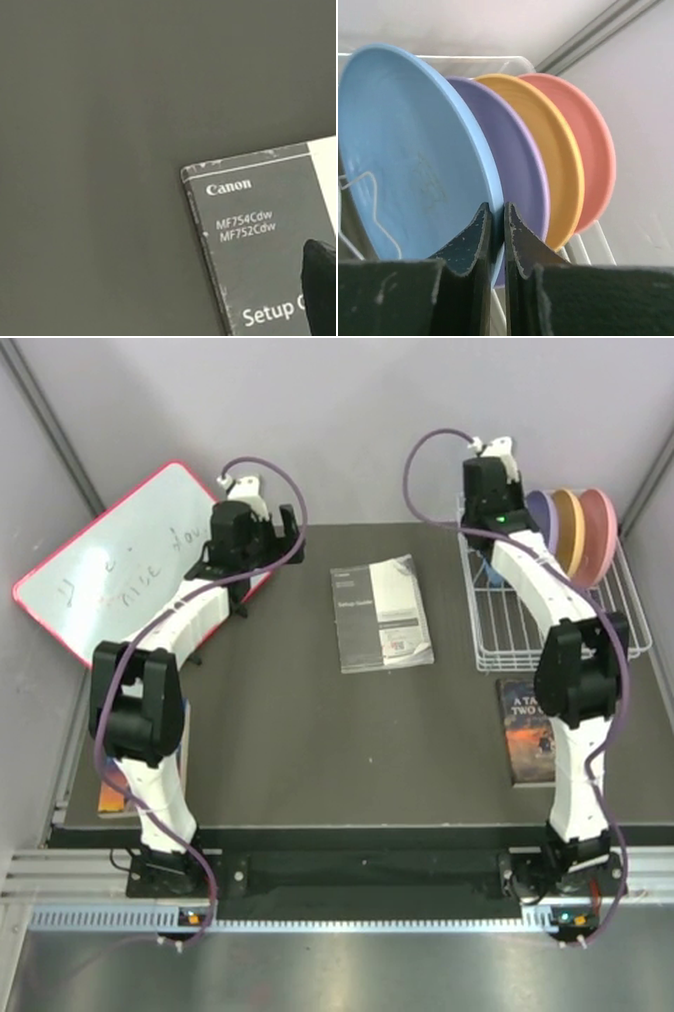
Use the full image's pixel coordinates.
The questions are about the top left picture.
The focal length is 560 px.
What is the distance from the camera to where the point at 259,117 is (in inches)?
14.89

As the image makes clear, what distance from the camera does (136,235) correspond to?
330 millimetres

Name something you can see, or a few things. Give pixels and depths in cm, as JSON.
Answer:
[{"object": "manual", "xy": [280, 269], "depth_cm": 34.1}]

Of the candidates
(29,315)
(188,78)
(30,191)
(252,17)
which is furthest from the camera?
(252,17)

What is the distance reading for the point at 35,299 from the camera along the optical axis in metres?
0.303

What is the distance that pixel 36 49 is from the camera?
351 millimetres

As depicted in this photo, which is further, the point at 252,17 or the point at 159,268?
the point at 252,17

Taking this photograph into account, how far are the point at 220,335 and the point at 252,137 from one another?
129mm

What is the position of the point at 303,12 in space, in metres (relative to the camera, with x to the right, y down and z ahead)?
(0.099, -0.114, 0.418)

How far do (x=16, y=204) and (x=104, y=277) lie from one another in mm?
66

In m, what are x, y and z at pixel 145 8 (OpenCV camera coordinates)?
(-0.015, -0.109, 0.382)

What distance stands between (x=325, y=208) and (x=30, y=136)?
190 mm

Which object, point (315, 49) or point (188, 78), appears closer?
point (188, 78)

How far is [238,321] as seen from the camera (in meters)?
0.324

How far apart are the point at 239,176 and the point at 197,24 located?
0.372ft

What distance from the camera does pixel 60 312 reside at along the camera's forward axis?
30.4 cm

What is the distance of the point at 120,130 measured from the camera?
0.348 metres

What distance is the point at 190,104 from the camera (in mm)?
367
